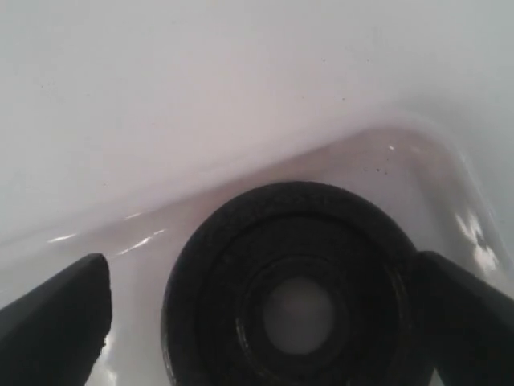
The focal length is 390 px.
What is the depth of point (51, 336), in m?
0.09
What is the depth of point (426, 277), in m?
0.11
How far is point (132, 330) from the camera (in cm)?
15.0
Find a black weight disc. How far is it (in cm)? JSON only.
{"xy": [281, 232], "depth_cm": 13.5}
